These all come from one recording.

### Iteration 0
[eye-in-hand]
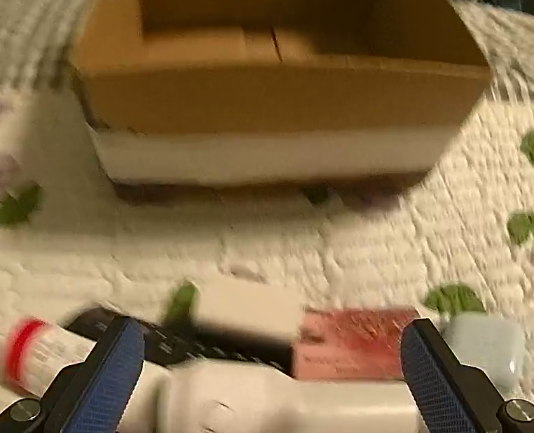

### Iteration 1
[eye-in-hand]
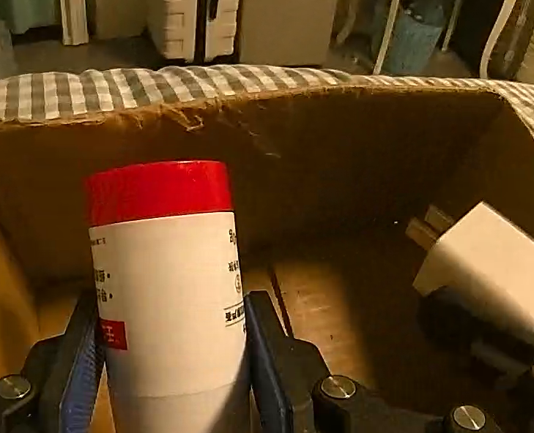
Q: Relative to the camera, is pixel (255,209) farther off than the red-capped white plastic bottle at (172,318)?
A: Yes.
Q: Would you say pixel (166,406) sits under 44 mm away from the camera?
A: No.
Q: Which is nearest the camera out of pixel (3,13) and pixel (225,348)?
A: Pixel (225,348).
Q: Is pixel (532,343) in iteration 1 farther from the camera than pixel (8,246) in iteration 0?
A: No.
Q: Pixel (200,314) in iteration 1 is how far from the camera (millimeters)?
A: 95 mm.
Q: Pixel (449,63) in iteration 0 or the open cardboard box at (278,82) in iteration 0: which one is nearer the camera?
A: The open cardboard box at (278,82) in iteration 0.
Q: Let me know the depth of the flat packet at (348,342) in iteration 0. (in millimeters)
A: 202 mm.
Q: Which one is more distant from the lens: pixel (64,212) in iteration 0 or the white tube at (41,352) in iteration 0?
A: Pixel (64,212) in iteration 0.
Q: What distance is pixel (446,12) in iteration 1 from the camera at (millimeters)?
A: 2122 mm.
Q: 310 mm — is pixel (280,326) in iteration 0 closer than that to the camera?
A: Yes.
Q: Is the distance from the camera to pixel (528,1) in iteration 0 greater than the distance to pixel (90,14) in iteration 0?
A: Yes.
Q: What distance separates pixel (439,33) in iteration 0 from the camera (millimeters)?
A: 252 mm.
